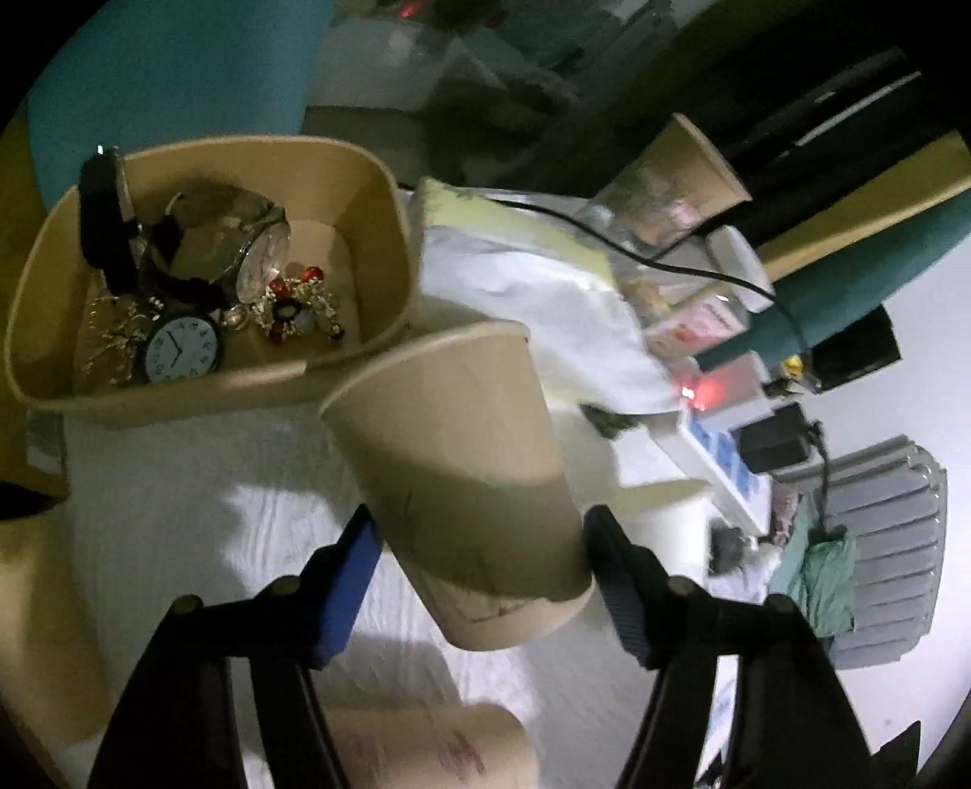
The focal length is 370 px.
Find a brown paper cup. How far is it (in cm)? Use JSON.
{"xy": [443, 428], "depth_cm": 8.6}
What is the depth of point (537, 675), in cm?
15.8
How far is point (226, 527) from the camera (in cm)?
11.7
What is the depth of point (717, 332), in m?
0.235
